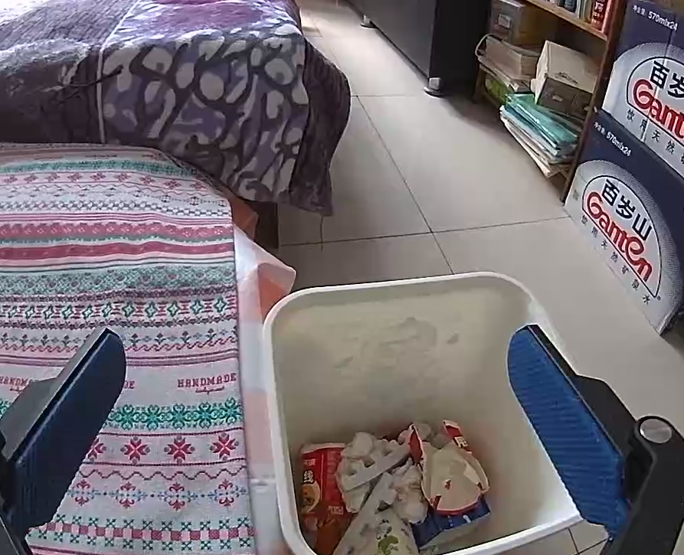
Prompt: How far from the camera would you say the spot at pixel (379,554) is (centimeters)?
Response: About 41.4 centimeters.

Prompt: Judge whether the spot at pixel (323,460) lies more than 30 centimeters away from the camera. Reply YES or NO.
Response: YES

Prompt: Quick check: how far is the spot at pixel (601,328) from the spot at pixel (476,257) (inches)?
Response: About 10.1 inches apart.

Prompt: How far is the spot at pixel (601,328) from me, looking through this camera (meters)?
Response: Roughly 0.697 meters from the viewpoint.

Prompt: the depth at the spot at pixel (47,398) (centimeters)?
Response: About 7.6 centimeters from the camera.

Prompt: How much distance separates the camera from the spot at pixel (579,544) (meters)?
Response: Somewhere near 0.461 meters.

